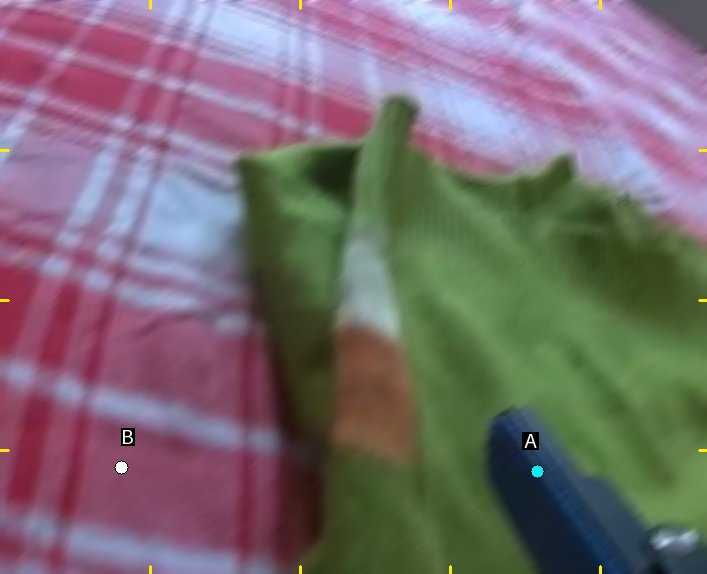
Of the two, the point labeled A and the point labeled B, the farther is the point labeled B.
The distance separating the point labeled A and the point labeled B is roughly 105 mm.
